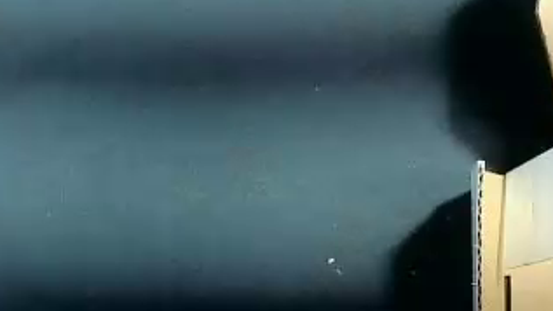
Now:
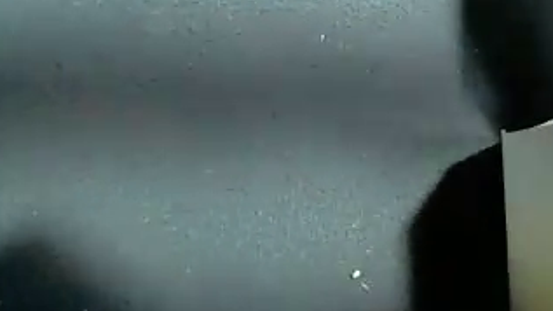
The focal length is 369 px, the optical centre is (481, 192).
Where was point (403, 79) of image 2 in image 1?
[387, 116]
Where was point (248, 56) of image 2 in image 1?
[258, 102]
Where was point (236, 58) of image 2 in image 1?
[250, 104]
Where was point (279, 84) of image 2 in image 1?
[280, 121]
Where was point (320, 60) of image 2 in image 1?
[312, 103]
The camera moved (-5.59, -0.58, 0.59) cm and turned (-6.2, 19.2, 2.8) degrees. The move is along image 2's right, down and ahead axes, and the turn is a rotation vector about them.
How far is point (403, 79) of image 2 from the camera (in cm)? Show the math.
Match in image 1: (387, 116)
Lens distortion: too large to triangulate
Depth by eye ≈ 10.6 cm
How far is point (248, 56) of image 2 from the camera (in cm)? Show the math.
Match in image 1: (258, 102)
Lens distortion: too large to triangulate
Depth by eye ≈ 6.6 cm
